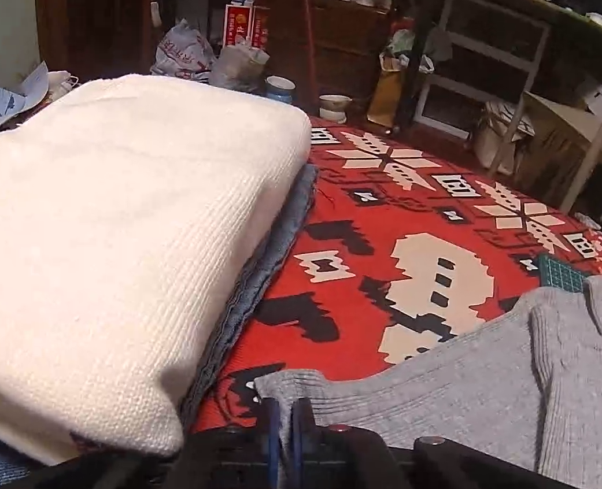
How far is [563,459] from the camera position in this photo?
156 millimetres

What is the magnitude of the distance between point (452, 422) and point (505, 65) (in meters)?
1.821

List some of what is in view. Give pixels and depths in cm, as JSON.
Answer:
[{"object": "white knit", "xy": [74, 253], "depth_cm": 11.9}]

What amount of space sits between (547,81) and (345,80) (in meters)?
0.857

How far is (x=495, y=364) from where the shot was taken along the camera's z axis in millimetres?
198

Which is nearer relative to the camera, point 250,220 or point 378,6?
point 250,220

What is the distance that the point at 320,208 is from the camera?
11.21 inches

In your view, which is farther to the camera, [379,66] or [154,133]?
[379,66]

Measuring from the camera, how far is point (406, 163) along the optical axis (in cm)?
36.3

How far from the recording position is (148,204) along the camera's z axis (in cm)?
14.2

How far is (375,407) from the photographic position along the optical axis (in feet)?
0.558

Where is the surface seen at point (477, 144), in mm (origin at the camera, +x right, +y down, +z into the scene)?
(721, -428, 1637)

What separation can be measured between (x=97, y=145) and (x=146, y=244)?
0.223 ft

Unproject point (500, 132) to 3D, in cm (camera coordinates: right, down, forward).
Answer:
(77.1, -45.8, 151.7)

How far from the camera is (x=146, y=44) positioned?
1760 mm

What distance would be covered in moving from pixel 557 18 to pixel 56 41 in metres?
1.845

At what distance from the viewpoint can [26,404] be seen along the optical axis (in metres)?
0.084

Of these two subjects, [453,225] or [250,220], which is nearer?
[250,220]
